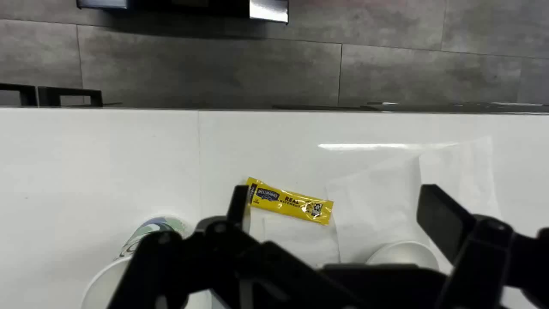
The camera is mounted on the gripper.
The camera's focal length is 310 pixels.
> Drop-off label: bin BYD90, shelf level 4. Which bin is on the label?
The label says bin BYD90.
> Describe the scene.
A yellow condiment packet lies on a glossy white surface, with thin white napkins or papers around it. Black gripper parts cover much of the bottom of the view, with white cup-like items partly visible behind them. Beyond the edge of the surface is a grey tiled floor.
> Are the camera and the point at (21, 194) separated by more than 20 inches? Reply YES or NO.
NO.
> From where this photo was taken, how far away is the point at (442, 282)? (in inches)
3.5
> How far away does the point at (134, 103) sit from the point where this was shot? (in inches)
43.0
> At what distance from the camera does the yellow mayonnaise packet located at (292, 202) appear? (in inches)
13.8
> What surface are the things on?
A glossy white tabletop.
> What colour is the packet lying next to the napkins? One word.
Yellow.
